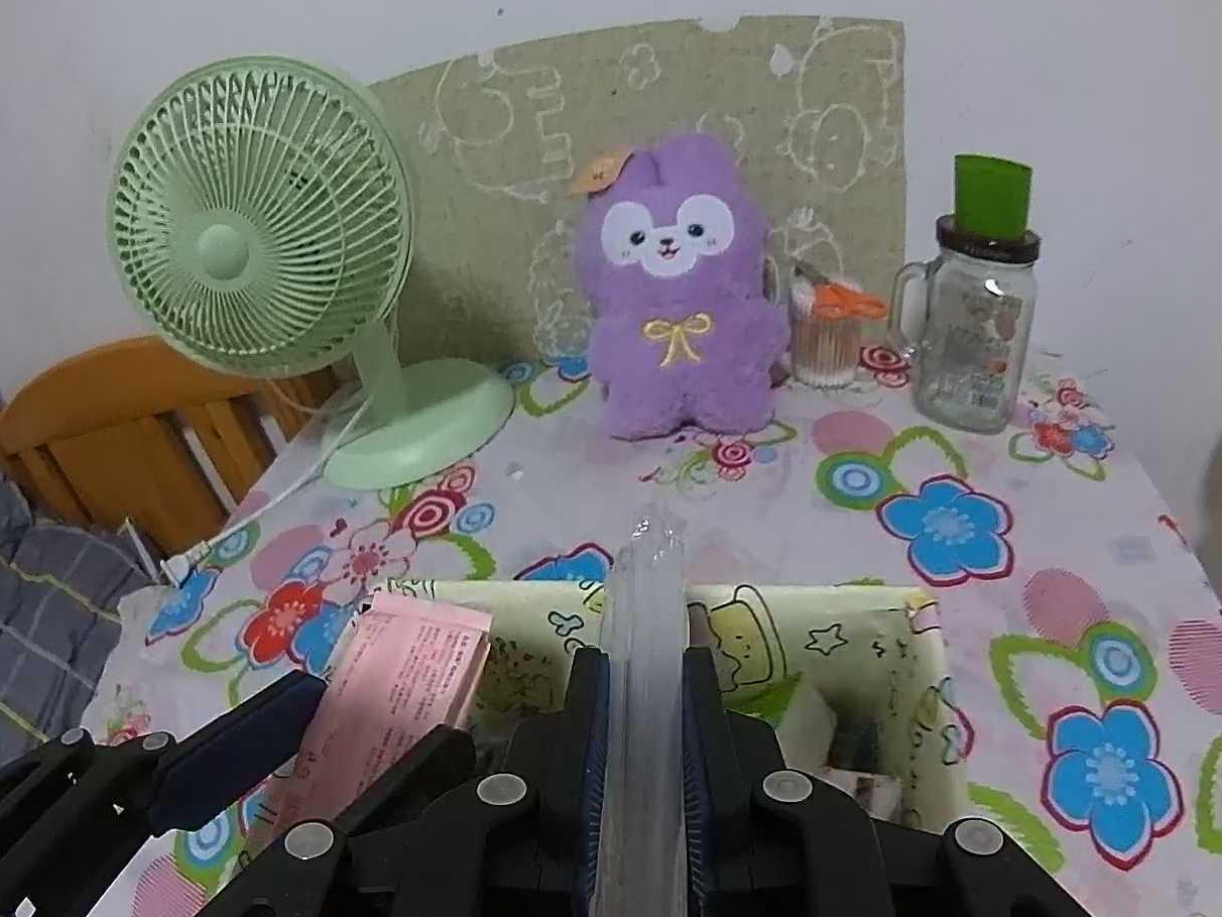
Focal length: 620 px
The flowered cloth at (1111, 733) is how far from the camera?
[a] 0.30m [b] 0.21m [c] 0.62m [d] 0.43m
Answer: [b]
What gripper opening do I need for the purple plush toy at (686, 337)?
[a] 0.06m [b] 0.12m [c] 0.25m [d] 0.52m
Answer: [b]
how far is it the purple plush toy at (686, 337) to the pink packet at (411, 660)
[a] 0.18m [b] 0.30m
Answer: [b]
Say the depth of the green desk fan at (260, 223).
[a] 0.45m [b] 0.27m [c] 0.74m [d] 0.16m
Answer: [b]
